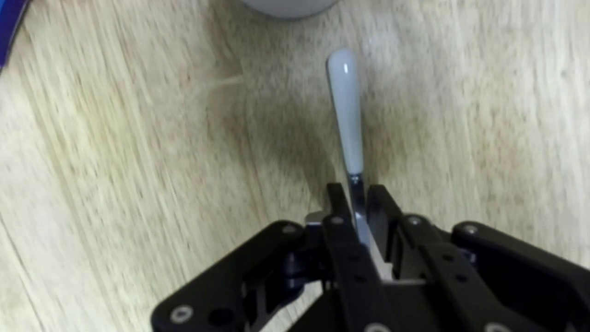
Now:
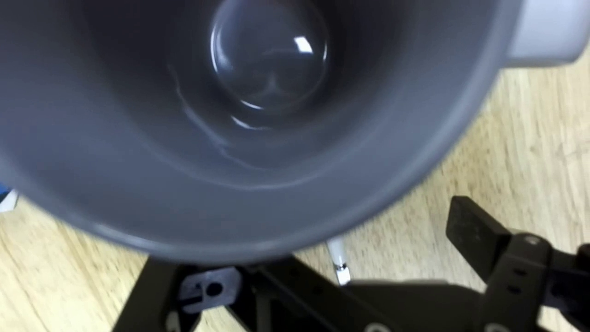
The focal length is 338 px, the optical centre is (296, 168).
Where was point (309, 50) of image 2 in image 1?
out of view
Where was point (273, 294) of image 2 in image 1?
on the gripper
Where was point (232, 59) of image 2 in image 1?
out of view
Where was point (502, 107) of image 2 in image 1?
[534, 22]
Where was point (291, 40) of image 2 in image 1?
out of view
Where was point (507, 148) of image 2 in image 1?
[536, 71]
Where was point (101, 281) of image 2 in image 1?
[77, 187]
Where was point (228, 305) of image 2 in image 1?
on the gripper
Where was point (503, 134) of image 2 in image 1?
[532, 54]
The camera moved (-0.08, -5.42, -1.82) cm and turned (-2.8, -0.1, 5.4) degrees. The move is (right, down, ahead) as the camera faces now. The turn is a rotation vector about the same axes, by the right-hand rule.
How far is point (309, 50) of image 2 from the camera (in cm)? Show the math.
Same point in image 1: out of view, so can't triangulate
Depth by eye ≈ 16.2 cm
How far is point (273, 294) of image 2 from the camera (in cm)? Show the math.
Same point in image 1: it moves with the camera, so can't triangulate
Depth by eye ≈ 9.0 cm
